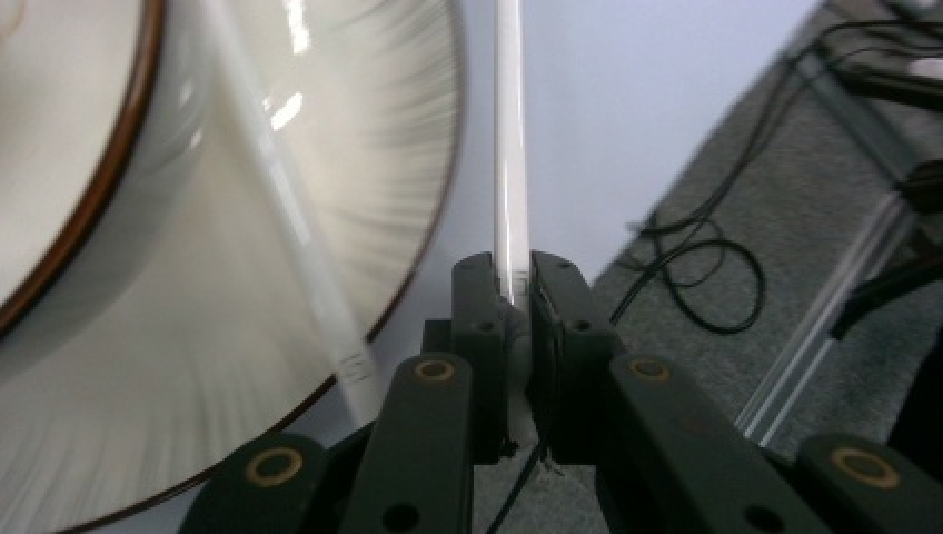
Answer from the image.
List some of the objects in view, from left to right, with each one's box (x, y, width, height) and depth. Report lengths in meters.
1. black cable: [609, 238, 158, 96]; 0.926 m
2. black cable: [614, 214, 111, 75]; 0.862 m
3. black cable: [654, 236, 111, 98]; 0.909 m
4. metal frame: [734, 56, 185, 389]; 0.999 m
5. black cable: [843, 11, 100, 40]; 1.011 m

